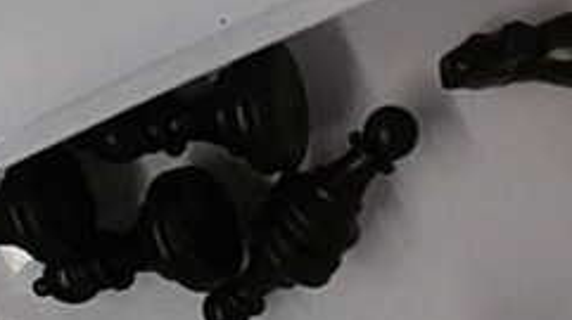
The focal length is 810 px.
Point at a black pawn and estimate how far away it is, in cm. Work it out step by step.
Pixel: (307, 221)
Opposite edges: (272, 194), (351, 247)
Span in the image = √((351 - 272)² + (247 - 194)²) = 95 px
True span ≈ 1.4 cm
Distance from the camera = focal length · true span / span in the image = 810 · 1.4 / 95 = 11.9 cm
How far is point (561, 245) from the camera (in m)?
0.137
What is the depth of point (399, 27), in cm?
12.6
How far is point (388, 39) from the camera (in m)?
0.126
